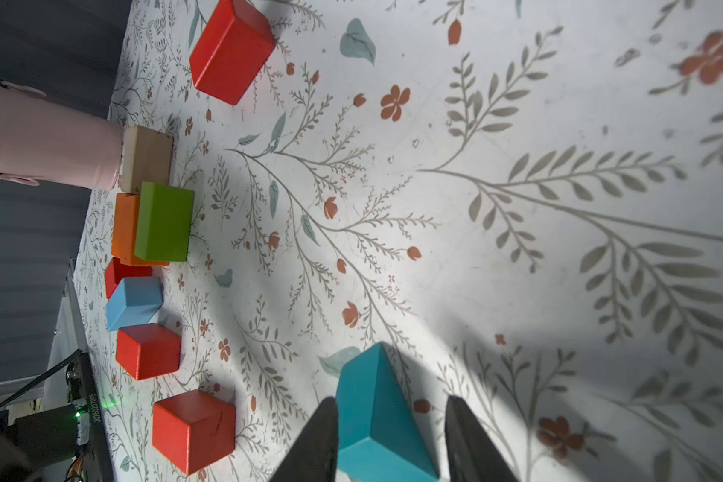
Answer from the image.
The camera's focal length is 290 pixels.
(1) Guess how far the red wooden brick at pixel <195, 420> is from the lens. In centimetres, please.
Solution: The camera is 18.4 cm from the red wooden brick at pixel <195, 420>.
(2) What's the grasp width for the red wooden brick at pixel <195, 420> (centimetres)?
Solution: I'd say 6.5 cm.
